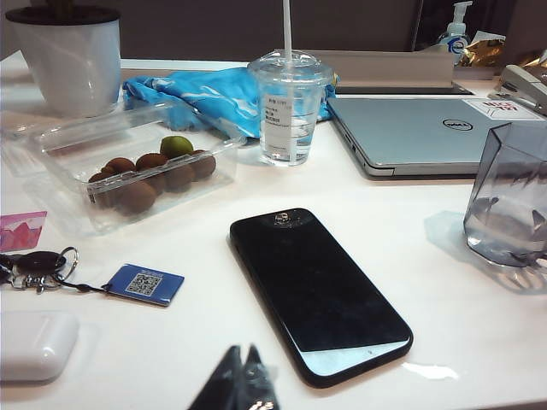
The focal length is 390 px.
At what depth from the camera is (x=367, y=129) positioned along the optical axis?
516mm

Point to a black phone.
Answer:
[320, 295]

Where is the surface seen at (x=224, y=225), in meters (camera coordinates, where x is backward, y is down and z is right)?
(-0.359, 0.018, -0.052)

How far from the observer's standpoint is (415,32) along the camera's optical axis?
0.78m

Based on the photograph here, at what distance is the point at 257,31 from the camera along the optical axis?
30.13 inches

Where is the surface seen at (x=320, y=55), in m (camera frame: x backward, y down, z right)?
(-0.758, -0.295, 0.076)

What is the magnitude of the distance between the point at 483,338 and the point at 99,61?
52.5 cm

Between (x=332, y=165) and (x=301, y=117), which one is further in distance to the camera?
(x=332, y=165)

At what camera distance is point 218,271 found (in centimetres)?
30.9

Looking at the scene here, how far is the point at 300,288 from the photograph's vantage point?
0.28 m

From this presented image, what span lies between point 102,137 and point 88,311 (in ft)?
0.82

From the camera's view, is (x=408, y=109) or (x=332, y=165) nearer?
(x=332, y=165)

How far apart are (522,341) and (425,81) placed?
65.3 centimetres

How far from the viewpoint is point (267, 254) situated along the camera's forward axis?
0.31m

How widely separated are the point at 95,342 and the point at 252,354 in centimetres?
10.1

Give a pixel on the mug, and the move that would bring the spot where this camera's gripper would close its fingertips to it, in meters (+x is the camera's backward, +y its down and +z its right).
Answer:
(508, 201), offset (-0.207, -0.042, 0.186)

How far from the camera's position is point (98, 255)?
1.036 feet

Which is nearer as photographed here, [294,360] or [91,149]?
[294,360]

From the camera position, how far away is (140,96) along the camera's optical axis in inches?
21.30
